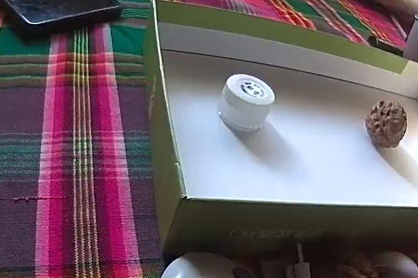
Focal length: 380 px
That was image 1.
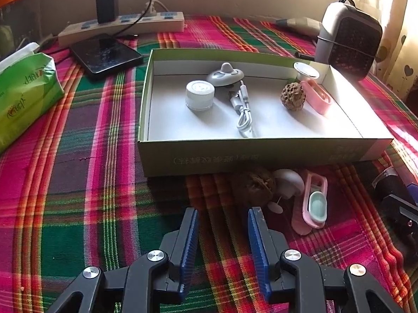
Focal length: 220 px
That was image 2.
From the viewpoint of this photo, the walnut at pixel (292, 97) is 20.9 cm away.
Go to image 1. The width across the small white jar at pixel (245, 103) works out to 2.6 cm.
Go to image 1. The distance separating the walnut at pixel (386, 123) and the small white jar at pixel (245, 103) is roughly 9.6 cm.
